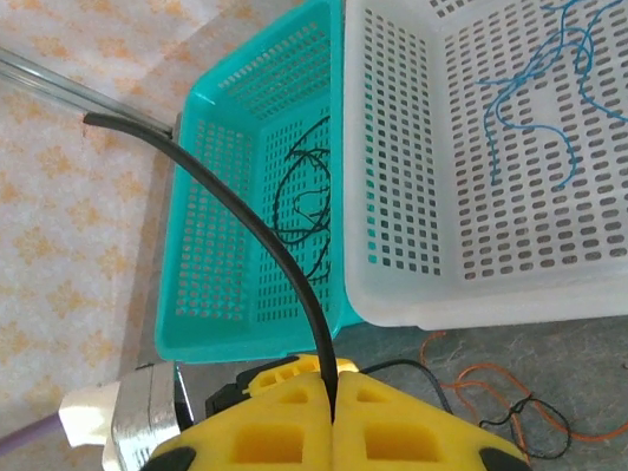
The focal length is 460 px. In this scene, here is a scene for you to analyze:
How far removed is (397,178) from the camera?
390 millimetres

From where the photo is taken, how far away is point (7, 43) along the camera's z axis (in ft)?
2.286

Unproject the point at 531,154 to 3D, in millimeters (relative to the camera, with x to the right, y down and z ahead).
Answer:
(179, -67, 367)

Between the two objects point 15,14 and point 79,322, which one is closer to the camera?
point 15,14

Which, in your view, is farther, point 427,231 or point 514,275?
point 427,231

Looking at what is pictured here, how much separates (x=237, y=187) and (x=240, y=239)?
0.069 meters

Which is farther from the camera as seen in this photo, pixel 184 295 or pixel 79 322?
pixel 79 322

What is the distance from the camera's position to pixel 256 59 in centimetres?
53.7

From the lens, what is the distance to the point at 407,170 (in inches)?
15.69

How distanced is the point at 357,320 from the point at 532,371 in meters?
0.147

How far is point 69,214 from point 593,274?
751 millimetres

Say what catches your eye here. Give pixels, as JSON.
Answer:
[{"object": "black cable", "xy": [263, 233]}]

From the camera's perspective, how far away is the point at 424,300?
355 millimetres

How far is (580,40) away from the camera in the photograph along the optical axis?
360mm

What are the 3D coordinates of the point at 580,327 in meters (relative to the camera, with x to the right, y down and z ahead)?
(0.190, 0.066, 0.320)

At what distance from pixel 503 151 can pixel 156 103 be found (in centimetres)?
64.3

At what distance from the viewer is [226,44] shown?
2.178ft

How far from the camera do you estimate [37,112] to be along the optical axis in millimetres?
754
